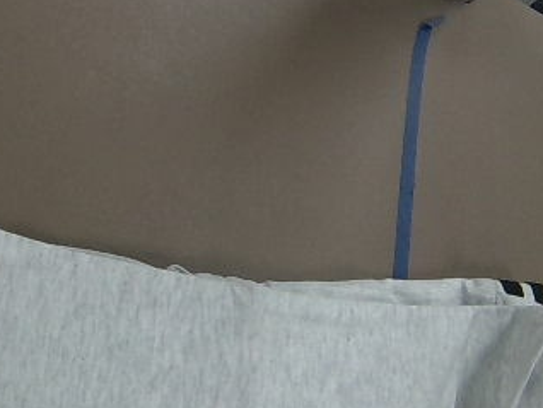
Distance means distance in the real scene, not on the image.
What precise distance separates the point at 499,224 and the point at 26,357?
0.293 metres

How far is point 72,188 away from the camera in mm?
330

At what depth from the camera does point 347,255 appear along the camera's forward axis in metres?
0.412

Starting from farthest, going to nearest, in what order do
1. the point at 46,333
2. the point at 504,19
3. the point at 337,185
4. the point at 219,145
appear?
the point at 504,19
the point at 337,185
the point at 219,145
the point at 46,333

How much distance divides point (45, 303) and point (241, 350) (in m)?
0.094

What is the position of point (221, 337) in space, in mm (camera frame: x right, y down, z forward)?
(-22, 59, 352)

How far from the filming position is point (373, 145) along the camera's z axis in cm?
43.7

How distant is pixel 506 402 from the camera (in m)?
0.438

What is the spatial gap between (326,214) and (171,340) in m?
0.113

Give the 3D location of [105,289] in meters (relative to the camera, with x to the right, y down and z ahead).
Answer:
(-0.069, 0.035, 0.325)

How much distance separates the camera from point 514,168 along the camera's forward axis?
0.500m

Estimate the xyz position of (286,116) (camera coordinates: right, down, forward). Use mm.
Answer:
(7, -44, 406)

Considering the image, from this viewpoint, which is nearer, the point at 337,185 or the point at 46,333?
the point at 46,333

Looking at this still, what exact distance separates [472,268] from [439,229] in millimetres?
31

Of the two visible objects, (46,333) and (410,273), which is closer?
(46,333)

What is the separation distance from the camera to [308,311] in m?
0.381

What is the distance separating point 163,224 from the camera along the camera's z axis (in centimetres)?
35.3

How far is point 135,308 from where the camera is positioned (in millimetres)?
332

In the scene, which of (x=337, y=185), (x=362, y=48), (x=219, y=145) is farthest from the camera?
(x=362, y=48)

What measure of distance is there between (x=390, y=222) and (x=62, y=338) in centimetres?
19.3

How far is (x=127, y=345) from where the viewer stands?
1.075ft

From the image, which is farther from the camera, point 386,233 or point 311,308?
point 386,233

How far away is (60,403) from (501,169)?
30.2cm
